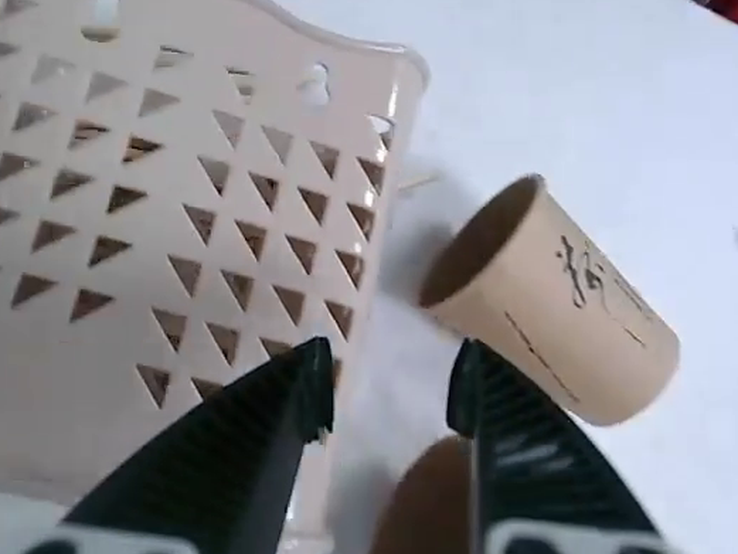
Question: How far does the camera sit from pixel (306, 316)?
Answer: 20.0 centimetres, roughly.

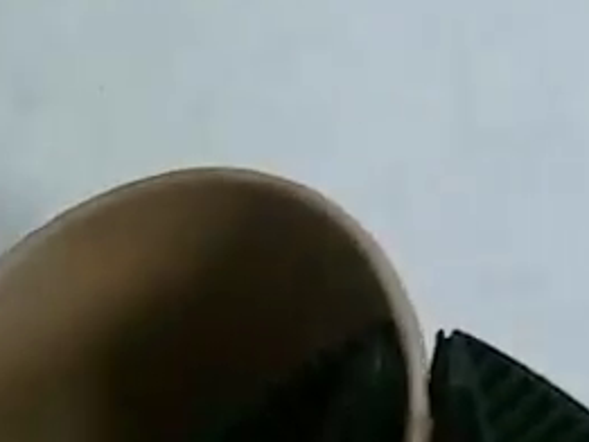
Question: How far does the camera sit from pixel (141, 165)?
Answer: 22.4 centimetres, roughly.

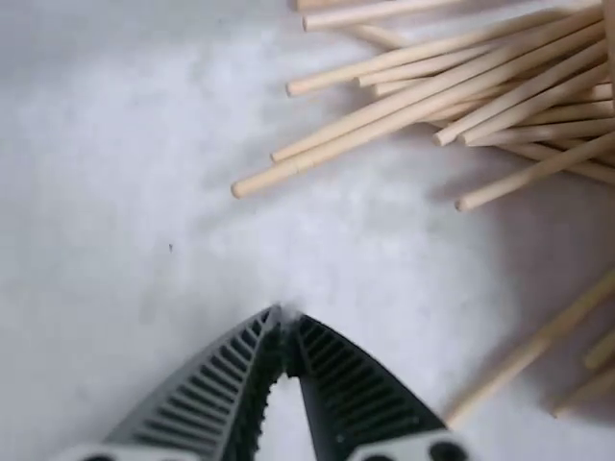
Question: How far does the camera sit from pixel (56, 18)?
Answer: 17.3 centimetres, roughly.

